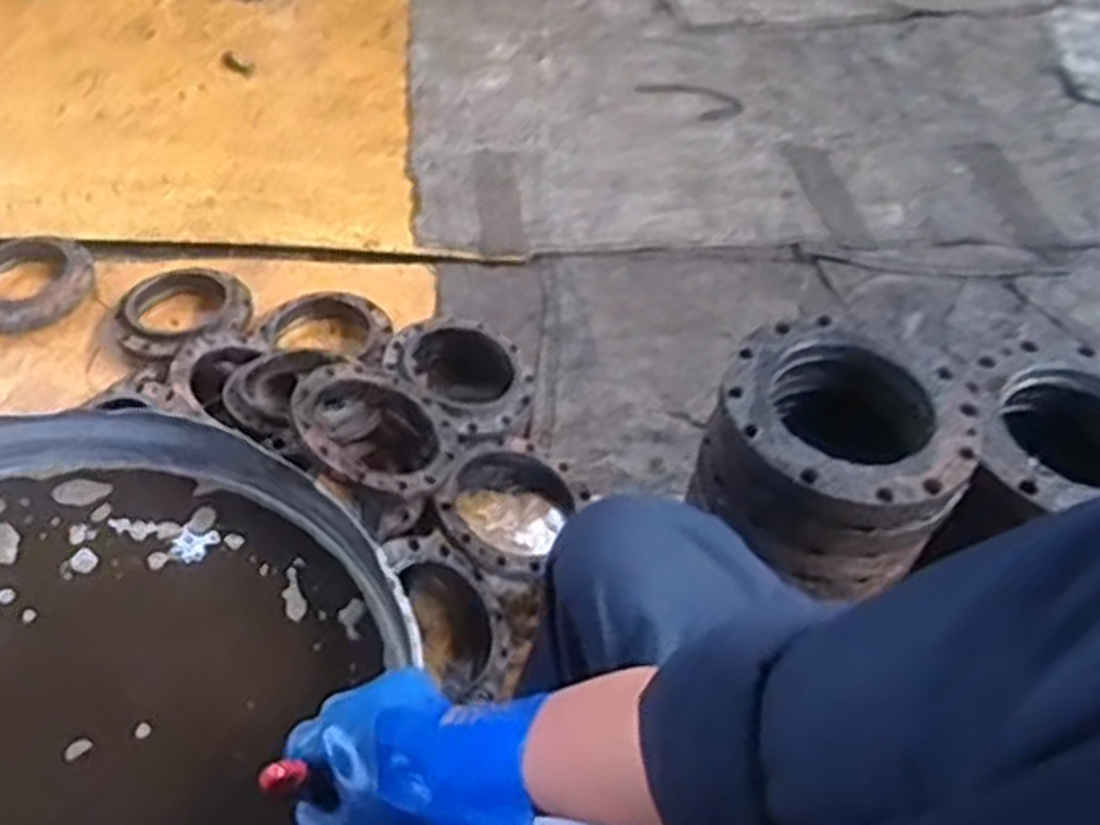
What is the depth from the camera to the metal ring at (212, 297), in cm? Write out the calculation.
Edges: (114, 341), (247, 287)
True size across the view ~ 20.8 cm
Apparent size = sqrt((247 - 114)**2 + (341 - 287)**2) = 144 px
Focal length ~ 990 px
Distance = focal length * true size / apparent size = 990 * 20.8 / 144 = 143.0 cm
